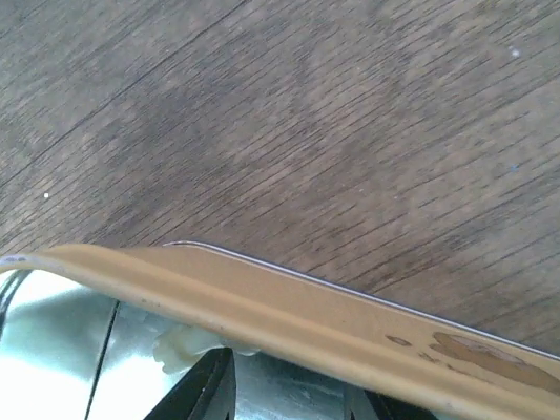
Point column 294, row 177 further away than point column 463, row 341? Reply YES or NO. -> YES
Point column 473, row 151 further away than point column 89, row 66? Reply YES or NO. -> NO
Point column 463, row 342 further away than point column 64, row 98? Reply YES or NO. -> NO
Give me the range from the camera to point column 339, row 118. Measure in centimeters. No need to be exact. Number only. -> 11
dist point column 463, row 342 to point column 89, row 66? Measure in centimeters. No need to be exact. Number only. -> 13
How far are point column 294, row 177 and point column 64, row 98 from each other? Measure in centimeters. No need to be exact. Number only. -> 8
